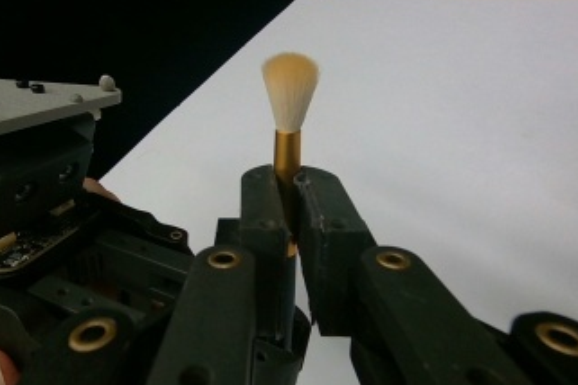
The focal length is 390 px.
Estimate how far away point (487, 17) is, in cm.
34.8
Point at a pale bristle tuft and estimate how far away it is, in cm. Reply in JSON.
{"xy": [289, 69], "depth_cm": 10.6}
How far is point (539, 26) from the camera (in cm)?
31.1
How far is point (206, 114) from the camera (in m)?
0.481
